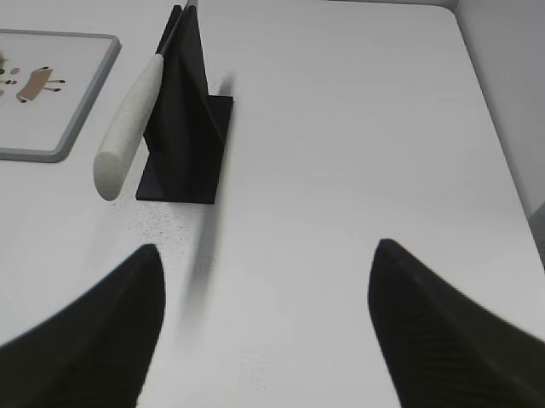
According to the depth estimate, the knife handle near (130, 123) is 275 mm from the camera.
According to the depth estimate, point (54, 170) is 438 mm from the camera.
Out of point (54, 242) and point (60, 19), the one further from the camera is point (60, 19).
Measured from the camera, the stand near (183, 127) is 395 mm away.
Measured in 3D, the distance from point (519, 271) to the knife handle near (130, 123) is 347 mm.
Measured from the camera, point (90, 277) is 366 mm away.
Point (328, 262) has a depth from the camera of 376 mm.
